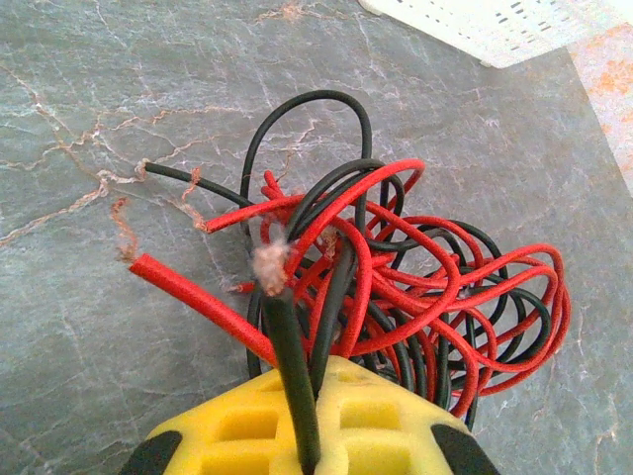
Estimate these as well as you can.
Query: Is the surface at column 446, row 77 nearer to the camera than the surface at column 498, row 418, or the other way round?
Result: The surface at column 498, row 418.
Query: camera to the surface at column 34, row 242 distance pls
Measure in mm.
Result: Roughly 112 millimeters.
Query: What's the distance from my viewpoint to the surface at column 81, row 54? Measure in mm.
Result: Roughly 139 millimeters.
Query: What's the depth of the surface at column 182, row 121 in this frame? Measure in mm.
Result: Roughly 155 millimeters.
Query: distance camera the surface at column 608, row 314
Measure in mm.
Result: Roughly 349 millimeters.
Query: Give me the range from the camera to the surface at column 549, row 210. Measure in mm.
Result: Roughly 346 millimeters.
